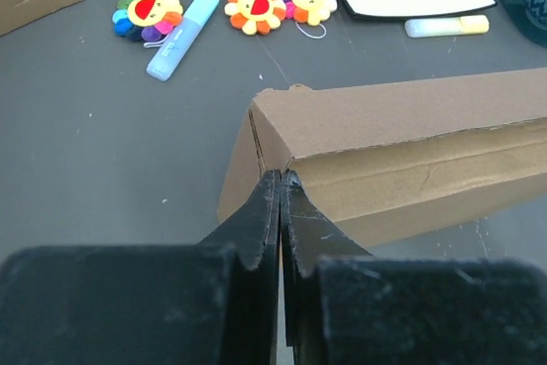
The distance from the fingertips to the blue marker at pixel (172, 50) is 27.4 cm.
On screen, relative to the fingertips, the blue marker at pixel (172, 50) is higher.
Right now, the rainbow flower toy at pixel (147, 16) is 30.6 cm from the gripper tips.
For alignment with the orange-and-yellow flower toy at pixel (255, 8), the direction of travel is left.
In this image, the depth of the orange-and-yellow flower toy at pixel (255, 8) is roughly 42.1 cm.
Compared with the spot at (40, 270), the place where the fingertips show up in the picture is higher.
